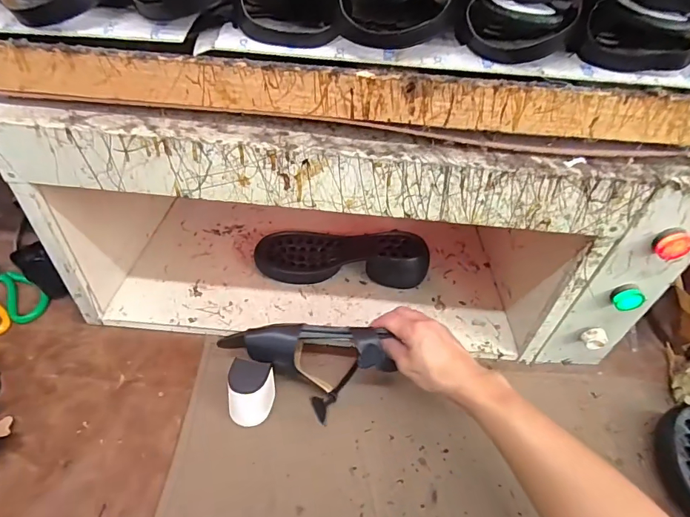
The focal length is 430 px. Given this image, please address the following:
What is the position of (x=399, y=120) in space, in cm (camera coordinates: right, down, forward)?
(4.6, -11.9, 38.4)

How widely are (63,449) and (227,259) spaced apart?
0.32 meters

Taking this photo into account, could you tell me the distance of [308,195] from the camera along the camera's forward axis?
404 millimetres

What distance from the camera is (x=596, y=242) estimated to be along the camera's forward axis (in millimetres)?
431

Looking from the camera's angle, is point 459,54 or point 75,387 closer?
point 459,54

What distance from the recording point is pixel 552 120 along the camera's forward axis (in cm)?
37.9

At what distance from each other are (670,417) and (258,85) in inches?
22.12

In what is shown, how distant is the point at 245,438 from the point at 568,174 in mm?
408

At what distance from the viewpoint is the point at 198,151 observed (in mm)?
378

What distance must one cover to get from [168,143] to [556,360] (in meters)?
0.53

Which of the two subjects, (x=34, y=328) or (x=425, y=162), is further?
(x=34, y=328)

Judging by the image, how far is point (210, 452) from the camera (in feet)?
1.44

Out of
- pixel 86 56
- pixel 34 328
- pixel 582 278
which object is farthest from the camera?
pixel 34 328

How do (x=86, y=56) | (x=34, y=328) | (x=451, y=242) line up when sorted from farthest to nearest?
(x=451, y=242) > (x=34, y=328) > (x=86, y=56)

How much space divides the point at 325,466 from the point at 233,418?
0.11 meters

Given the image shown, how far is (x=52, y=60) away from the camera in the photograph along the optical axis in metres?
0.36

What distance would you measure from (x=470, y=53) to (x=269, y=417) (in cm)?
41.5

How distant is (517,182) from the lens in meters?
0.39

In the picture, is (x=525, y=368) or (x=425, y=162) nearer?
(x=425, y=162)

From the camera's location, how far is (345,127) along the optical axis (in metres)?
0.42

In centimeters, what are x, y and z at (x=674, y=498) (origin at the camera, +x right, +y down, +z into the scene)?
(33.7, 24.6, 44.1)

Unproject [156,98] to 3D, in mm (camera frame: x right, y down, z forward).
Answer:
(-166, -140, 377)

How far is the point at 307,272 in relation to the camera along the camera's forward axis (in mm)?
628
